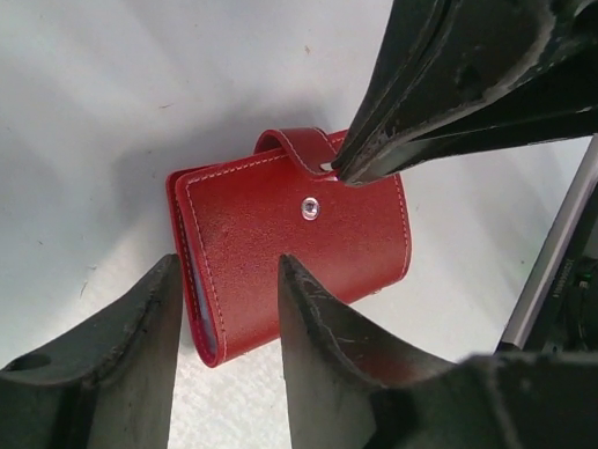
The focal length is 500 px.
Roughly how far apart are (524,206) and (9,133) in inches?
12.40

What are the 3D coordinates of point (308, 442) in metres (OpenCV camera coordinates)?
(0.001, 0.038, 0.088)

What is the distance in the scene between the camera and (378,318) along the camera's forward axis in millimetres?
262

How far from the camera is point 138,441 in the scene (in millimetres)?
77

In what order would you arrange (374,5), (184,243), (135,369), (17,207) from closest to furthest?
(135,369)
(17,207)
(184,243)
(374,5)

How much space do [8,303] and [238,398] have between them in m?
0.101

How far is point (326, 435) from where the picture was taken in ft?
0.235

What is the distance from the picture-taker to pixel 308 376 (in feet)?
0.282

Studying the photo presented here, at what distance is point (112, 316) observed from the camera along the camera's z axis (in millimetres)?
93

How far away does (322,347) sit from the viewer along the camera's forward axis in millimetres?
81

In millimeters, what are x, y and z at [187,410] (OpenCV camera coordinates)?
(-44, 73, 194)

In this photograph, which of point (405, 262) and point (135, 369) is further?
point (405, 262)

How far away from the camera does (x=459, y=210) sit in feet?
0.996

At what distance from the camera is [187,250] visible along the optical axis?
0.567ft

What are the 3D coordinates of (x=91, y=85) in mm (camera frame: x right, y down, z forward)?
(-72, -49, 164)

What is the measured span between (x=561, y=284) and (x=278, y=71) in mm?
263

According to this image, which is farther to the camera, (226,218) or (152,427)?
(226,218)

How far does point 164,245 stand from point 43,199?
48 millimetres

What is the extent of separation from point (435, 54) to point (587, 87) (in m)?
0.043

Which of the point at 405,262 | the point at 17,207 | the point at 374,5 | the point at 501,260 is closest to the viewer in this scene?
the point at 17,207

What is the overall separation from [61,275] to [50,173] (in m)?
0.035

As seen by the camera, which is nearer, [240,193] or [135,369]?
[135,369]

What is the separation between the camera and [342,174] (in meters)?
0.171
